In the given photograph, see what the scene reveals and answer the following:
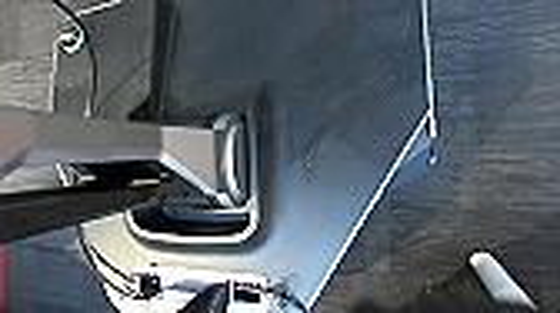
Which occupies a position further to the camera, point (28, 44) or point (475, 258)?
point (28, 44)

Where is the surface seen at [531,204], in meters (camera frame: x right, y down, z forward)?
(0.518, 0.091, 0.576)

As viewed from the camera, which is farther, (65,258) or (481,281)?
(65,258)

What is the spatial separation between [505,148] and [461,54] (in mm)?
212

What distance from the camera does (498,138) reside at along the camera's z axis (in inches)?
23.25

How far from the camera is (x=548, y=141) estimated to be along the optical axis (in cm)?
56.6

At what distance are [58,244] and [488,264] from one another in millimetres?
1201

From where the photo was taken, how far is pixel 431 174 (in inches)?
24.72

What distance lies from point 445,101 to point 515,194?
23.3 cm

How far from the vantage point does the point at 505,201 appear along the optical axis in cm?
58.9

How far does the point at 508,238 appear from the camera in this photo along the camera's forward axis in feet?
1.931

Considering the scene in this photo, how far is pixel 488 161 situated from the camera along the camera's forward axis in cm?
59.7

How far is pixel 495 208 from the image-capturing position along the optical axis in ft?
1.951

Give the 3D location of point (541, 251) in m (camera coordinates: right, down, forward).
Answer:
(0.533, 0.182, 0.570)

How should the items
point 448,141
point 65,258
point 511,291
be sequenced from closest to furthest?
point 511,291 < point 448,141 < point 65,258

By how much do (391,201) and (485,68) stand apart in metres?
0.335

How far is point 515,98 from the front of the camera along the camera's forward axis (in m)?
0.581

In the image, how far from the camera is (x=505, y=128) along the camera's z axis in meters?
0.587

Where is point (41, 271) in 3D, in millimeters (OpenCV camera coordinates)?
(-788, 384, 987)

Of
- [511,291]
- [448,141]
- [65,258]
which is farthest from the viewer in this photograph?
[65,258]

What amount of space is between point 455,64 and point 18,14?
135.4 cm

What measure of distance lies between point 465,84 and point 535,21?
167 millimetres
